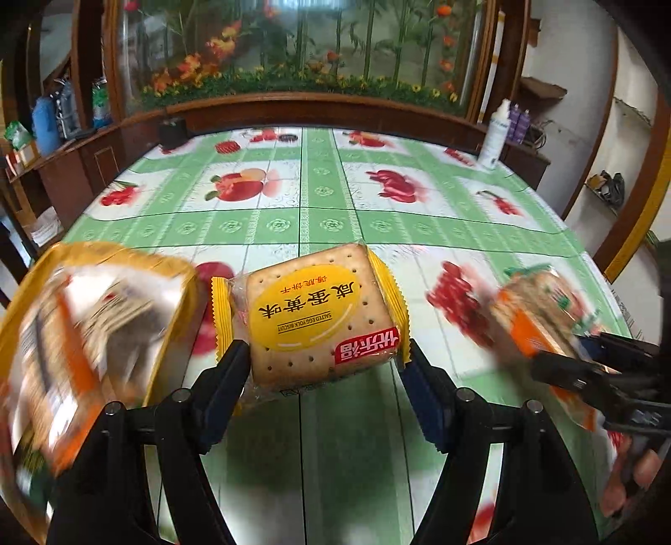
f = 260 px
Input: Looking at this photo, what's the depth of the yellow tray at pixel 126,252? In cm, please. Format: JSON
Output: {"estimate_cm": 15.7}
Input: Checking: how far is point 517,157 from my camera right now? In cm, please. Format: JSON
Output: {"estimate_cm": 97.5}
